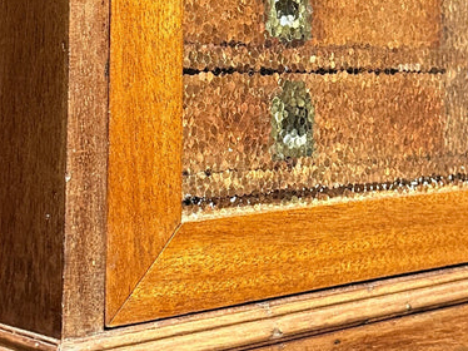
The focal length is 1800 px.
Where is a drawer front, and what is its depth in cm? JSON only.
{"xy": [315, 130], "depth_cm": 103.1}
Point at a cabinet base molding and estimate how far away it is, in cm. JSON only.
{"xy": [222, 326], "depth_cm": 92.9}
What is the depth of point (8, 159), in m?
0.921
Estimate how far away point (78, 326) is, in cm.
88.1
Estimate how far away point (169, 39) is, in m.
0.937
